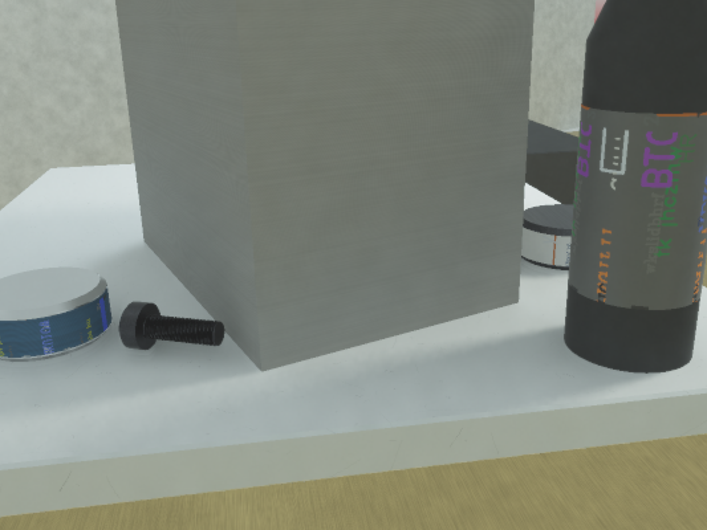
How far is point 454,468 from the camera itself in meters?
1.478

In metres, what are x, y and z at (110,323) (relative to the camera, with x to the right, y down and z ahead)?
(-0.166, 0.040, 0.485)

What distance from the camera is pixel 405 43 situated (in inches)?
16.06

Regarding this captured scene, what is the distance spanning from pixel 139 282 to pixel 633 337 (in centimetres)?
37.1

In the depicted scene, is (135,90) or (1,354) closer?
(1,354)

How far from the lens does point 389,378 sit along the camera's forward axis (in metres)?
0.415

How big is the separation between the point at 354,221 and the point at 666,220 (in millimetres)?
174

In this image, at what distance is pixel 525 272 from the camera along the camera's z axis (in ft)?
1.880

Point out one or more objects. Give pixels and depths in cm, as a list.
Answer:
- bolt (153,326): 44.6 cm
- can (40,313): 43.5 cm

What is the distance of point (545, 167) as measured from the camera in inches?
91.98

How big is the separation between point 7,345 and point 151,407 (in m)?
0.116

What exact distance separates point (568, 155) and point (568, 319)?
6.619 feet

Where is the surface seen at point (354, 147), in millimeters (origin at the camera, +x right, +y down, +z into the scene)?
(1, -69, 412)

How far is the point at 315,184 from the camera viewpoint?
1.333 ft

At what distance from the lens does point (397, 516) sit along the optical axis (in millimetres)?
1345

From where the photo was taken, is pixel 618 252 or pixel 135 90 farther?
pixel 135 90

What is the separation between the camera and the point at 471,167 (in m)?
0.458
